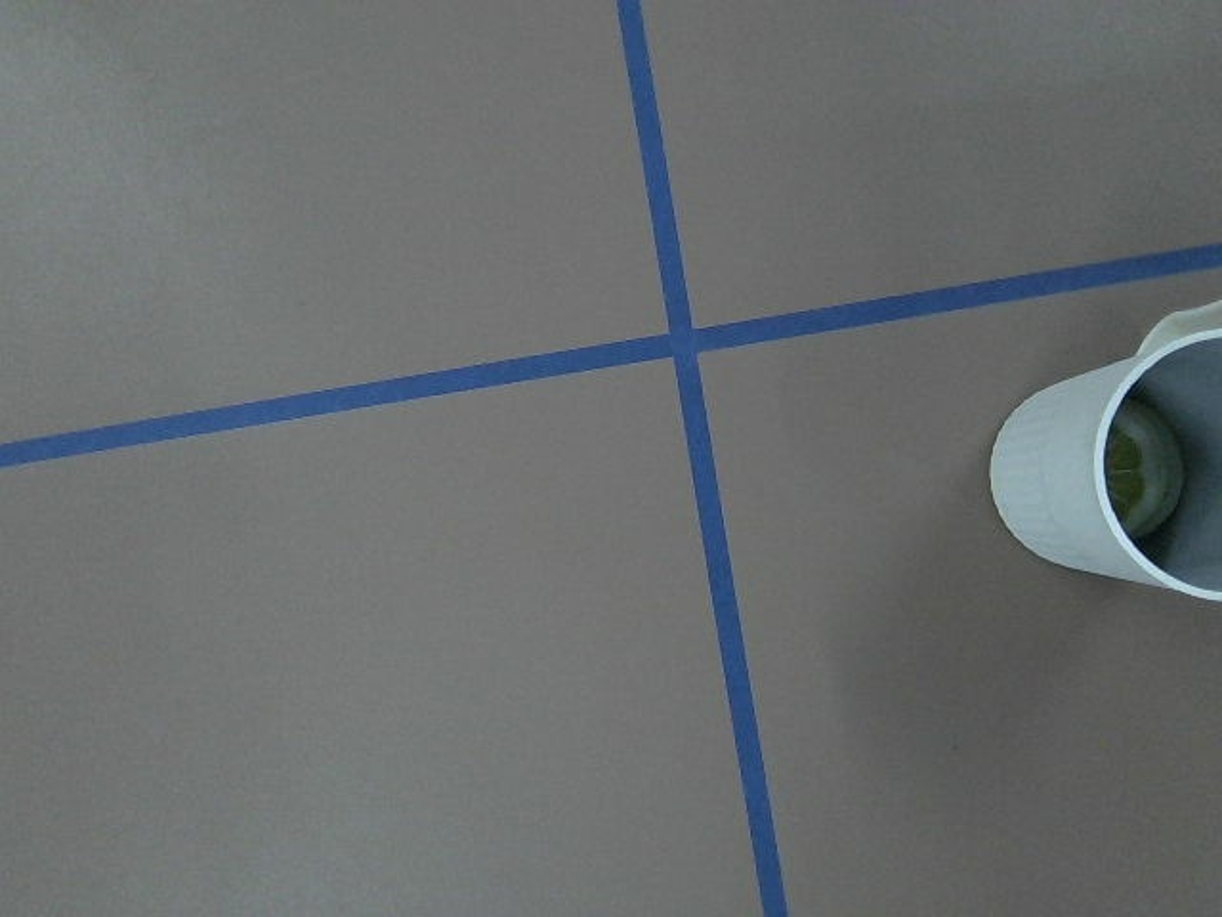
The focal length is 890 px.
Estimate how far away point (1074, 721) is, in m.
0.363
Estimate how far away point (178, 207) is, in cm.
38.2
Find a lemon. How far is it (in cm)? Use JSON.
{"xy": [1133, 469], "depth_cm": 34.5}
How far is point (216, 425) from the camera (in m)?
0.379
